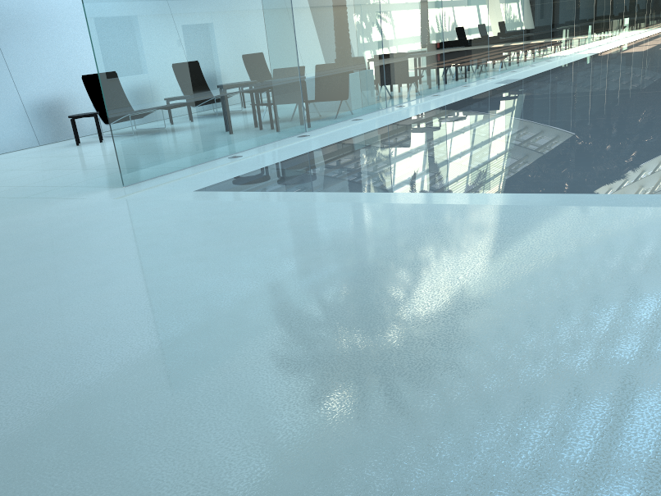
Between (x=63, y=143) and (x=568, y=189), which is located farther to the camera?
(x=63, y=143)

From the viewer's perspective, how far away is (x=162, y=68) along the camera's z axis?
29.1ft

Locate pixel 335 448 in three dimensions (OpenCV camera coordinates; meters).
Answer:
(0.02, 0.68, 2.38)

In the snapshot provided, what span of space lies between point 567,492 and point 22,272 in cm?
431

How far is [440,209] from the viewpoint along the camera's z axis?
564 cm

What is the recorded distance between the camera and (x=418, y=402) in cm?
264

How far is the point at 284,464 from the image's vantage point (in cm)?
231

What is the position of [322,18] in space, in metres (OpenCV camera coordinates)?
(-0.12, -3.49, 11.87)

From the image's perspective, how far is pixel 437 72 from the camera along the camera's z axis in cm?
1584

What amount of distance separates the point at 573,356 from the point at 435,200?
10.8 feet

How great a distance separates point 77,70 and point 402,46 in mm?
6658

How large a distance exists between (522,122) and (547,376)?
26.5 ft

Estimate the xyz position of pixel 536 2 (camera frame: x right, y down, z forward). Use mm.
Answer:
(5740, -6725, 21486)

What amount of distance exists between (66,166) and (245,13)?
340cm

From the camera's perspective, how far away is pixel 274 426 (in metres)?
2.57

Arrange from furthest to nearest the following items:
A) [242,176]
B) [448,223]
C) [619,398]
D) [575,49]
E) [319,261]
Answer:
[575,49], [242,176], [448,223], [319,261], [619,398]

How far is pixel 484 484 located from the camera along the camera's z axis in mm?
2091

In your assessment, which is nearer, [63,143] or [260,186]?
[260,186]

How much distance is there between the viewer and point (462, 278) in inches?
157

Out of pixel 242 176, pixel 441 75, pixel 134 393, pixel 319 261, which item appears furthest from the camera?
pixel 441 75

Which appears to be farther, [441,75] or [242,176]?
[441,75]

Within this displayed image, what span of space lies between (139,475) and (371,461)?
2.60 ft

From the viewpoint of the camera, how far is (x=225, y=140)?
9.91 metres
